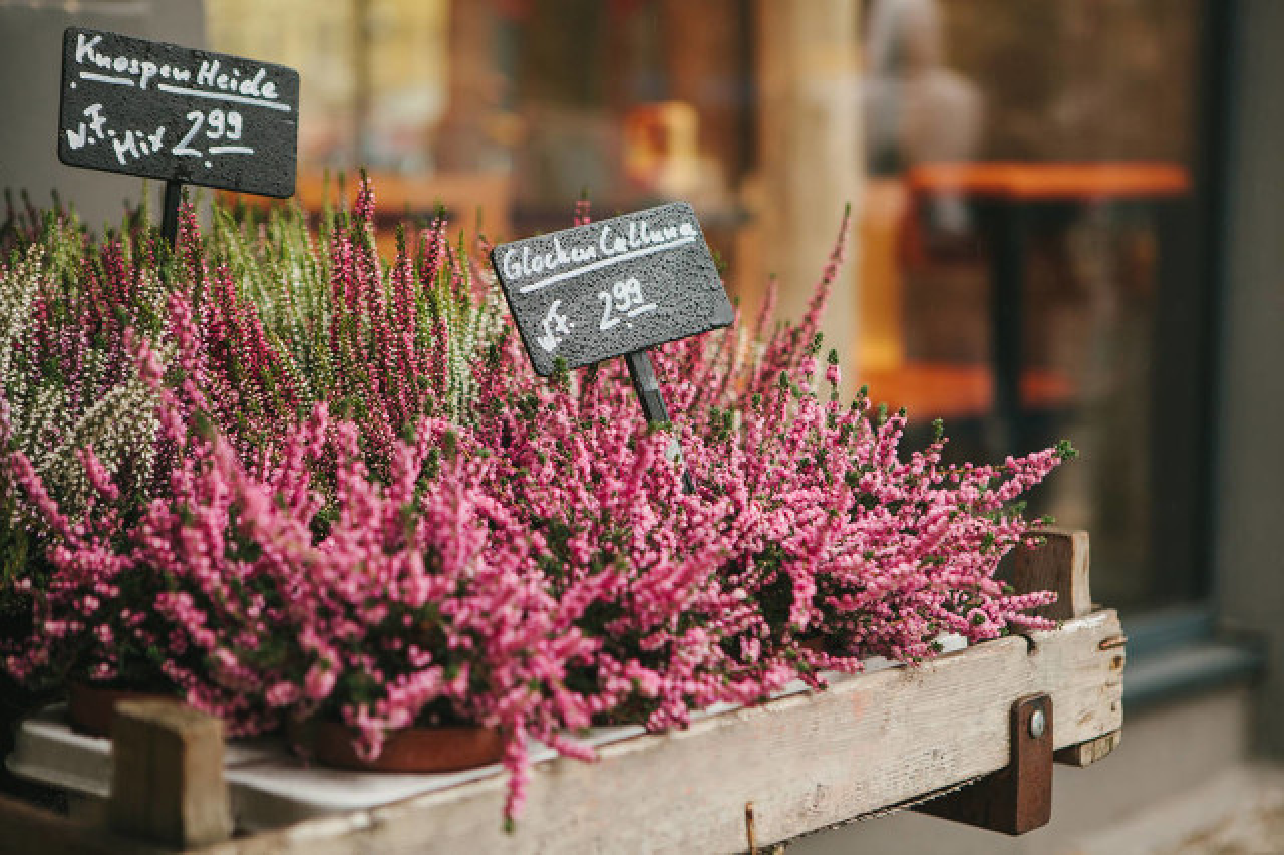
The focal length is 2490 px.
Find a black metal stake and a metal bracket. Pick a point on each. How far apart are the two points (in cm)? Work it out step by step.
Black metal stake: pixel (655, 404), depth ≈ 121.3 cm
Metal bracket: pixel (1012, 783), depth ≈ 126.6 cm
Gap across the image ≈ 26.4 cm
Depth gap = 126.6 - 121.3 = 5.3 cm
Straight-line distance = √(gap across the image² + depth gap²) = √(26.4² + 5.3²) = 26.9 cm
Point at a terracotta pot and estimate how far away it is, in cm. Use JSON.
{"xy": [400, 747], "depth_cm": 104.2}
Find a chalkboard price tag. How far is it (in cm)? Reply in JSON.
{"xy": [177, 113], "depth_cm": 127.2}
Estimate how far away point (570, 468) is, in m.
1.138
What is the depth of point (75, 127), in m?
1.249
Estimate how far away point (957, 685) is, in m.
1.225
